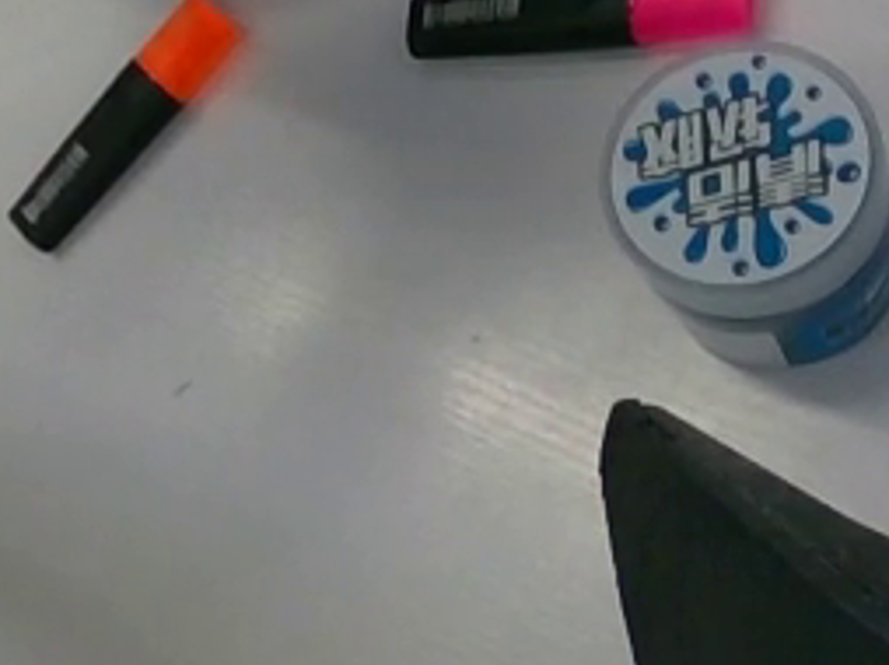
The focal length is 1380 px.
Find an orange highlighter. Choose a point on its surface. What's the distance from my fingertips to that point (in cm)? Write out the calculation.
Where the fingertips would meet: pixel (204, 433), depth ≈ 14.9 cm
Orange highlighter: pixel (194, 47), depth ≈ 47.4 cm
Forward = object depth − fingertip depth = 47.4 − 14.9 = 32.5 cm
Right of the fingertips ≈ -1.6 cm
Down from the fingertips ≈ -9.1 cm
Straight-line distance = √(forward² + right² + down²) = √(32.5² + (-1.6)² + (-9.1)²) = 33.8 cm
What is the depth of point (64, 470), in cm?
46.2
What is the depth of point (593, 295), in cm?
39.5
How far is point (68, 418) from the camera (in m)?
0.468
